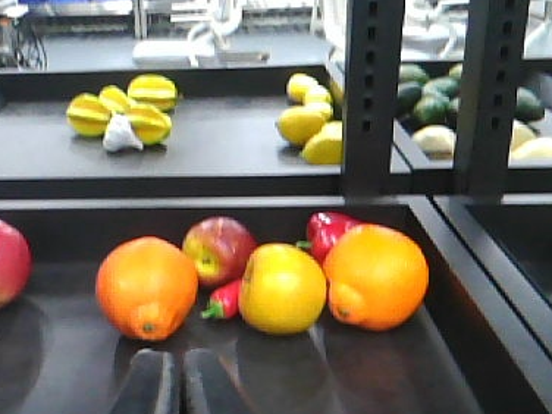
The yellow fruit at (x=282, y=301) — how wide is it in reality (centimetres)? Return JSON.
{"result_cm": 7.6}
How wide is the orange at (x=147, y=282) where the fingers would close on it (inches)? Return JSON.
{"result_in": 3.6}
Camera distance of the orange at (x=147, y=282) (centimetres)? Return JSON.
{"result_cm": 65.2}
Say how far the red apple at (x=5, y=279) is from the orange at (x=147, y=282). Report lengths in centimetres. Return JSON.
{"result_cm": 15.8}
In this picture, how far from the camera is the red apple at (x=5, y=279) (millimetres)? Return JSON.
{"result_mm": 719}
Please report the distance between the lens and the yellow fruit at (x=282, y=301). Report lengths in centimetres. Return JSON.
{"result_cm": 64.8}
